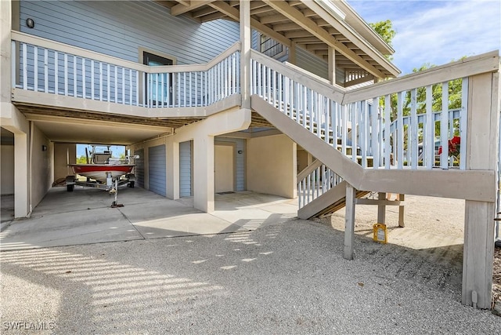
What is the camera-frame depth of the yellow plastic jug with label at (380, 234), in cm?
400.4
